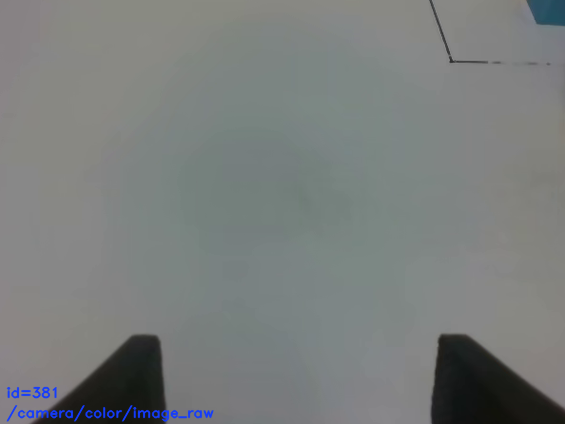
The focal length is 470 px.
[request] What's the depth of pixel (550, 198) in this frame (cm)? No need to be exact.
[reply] 40 cm
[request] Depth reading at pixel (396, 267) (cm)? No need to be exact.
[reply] 36 cm
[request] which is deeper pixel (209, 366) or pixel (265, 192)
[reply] pixel (265, 192)
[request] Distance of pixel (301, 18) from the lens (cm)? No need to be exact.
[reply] 51 cm
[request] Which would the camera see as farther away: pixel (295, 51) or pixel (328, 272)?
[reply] pixel (295, 51)
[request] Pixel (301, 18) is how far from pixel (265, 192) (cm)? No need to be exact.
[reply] 23 cm
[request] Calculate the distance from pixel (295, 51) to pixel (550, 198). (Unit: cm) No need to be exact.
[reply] 27 cm
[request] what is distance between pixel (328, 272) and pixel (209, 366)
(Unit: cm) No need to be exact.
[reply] 11 cm
